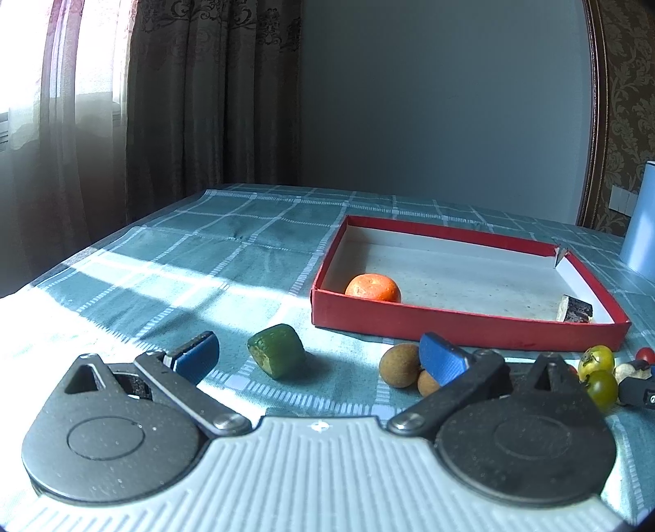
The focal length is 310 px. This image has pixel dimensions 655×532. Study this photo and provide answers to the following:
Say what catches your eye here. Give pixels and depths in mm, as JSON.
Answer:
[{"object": "green chunk", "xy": [276, 355], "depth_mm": 176}]

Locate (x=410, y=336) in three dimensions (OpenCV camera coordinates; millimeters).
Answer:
(69, 58, 220)

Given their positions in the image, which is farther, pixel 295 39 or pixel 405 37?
pixel 295 39

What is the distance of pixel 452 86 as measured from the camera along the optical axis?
38.46 inches

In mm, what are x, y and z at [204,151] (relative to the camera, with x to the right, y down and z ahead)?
(-349, -329, 841)

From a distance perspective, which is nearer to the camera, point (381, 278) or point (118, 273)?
point (381, 278)

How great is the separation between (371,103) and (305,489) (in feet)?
4.341

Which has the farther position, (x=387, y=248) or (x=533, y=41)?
(x=533, y=41)

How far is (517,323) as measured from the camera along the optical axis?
7.56 inches

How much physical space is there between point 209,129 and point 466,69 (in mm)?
977

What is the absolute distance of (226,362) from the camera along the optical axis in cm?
19.2

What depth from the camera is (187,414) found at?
65mm

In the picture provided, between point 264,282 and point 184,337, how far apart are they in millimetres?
104

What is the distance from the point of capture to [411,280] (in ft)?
0.997

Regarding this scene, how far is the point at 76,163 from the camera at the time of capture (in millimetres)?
544

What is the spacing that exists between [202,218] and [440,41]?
114.2cm

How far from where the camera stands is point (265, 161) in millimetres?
1211

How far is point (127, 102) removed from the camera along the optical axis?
59.0 centimetres
